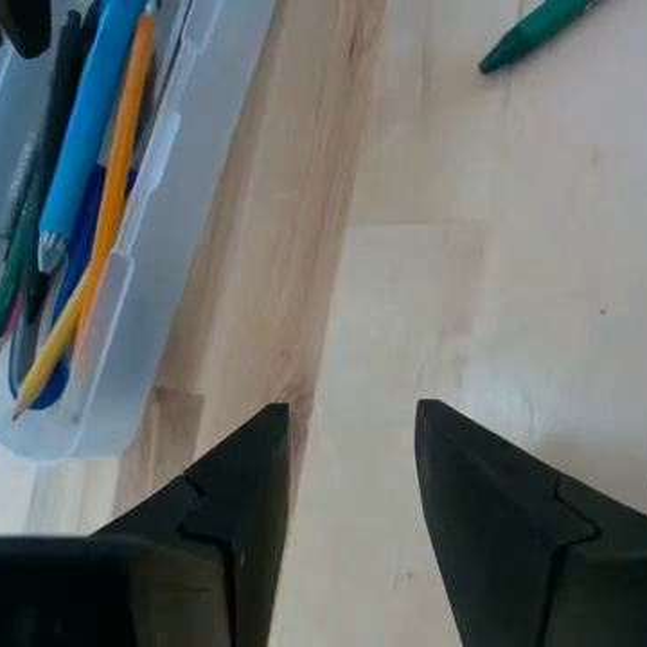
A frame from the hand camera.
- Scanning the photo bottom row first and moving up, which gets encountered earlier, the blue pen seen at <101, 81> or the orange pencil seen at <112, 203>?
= the orange pencil
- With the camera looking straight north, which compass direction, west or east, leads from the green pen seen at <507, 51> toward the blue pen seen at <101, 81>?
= west
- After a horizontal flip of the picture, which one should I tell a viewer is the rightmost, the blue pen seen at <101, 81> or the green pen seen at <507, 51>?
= the blue pen
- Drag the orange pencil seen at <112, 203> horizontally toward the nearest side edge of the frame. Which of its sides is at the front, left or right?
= left
